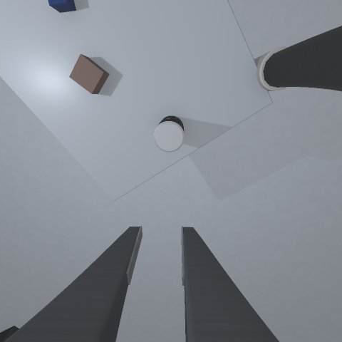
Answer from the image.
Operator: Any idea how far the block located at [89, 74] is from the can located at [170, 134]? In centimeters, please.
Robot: ~23.5 centimeters
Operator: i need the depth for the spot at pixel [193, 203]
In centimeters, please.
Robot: It's roughly 133.0 centimeters from the lens.
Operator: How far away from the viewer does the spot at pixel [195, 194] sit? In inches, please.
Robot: That's 51.2 inches.
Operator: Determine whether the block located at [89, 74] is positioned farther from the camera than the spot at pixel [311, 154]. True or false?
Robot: false
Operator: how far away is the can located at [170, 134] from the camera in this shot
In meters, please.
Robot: 0.378 meters from the camera.
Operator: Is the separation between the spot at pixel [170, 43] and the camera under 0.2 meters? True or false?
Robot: false
